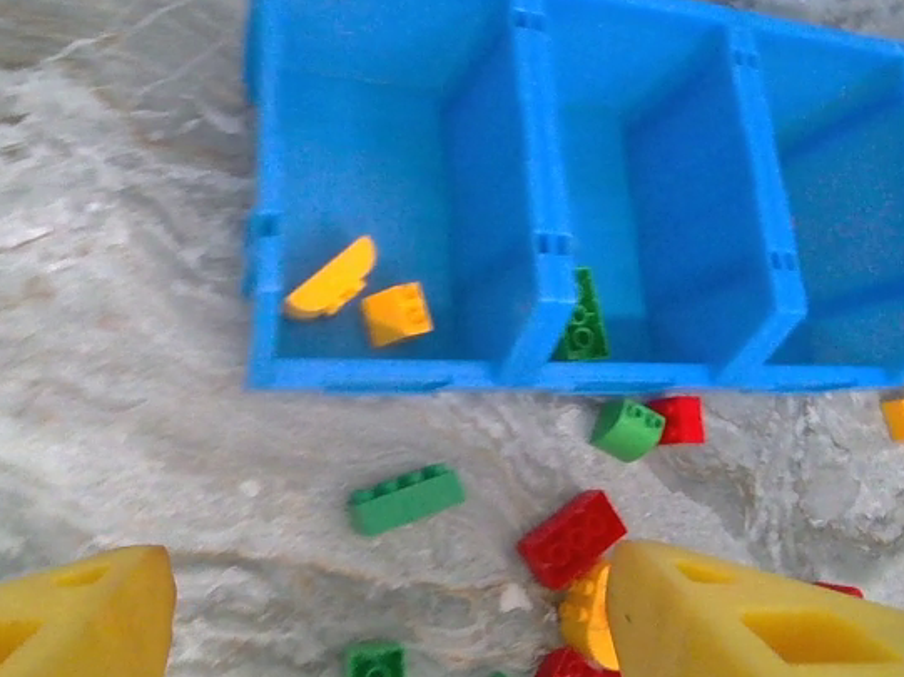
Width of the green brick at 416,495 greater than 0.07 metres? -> No
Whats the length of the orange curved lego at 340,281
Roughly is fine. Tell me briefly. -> close to 0.06 metres
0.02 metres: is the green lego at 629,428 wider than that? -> Yes
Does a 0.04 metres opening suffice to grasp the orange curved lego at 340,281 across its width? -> Yes
